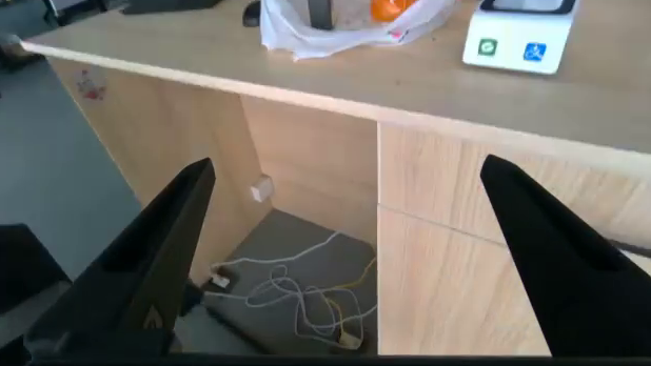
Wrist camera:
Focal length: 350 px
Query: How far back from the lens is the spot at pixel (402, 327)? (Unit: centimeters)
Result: approximately 66 cm
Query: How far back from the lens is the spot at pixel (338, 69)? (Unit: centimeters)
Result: approximately 45 cm
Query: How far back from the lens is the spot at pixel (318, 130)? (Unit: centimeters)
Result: approximately 114 cm
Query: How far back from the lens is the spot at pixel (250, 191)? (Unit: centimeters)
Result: approximately 142 cm
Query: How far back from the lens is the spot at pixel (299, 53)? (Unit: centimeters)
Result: approximately 46 cm
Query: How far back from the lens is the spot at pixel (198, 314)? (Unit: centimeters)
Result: approximately 132 cm
